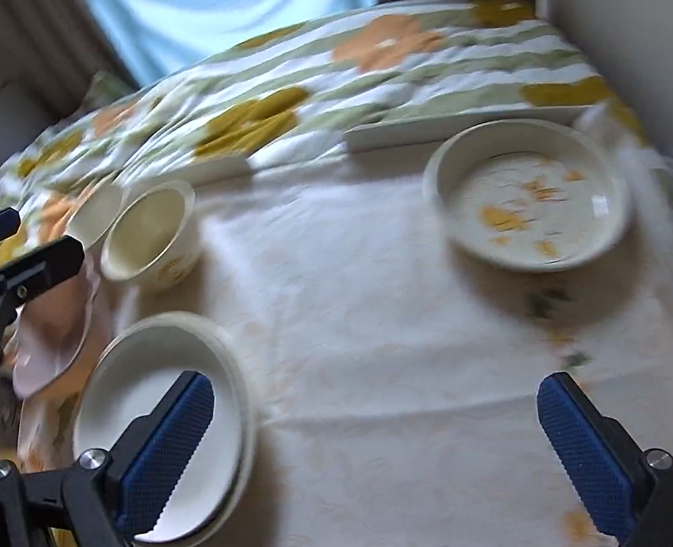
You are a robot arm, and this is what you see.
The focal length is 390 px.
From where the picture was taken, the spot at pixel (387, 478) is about 8.8 inches away.
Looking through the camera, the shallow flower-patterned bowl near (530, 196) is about 12.0 inches away.
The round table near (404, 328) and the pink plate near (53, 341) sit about 16.0 inches from each other.
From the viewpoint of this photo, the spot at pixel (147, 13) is 45.3 inches away.
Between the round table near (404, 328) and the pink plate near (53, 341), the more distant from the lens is the pink plate.
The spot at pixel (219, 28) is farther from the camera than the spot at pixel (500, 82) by 22.9 inches.
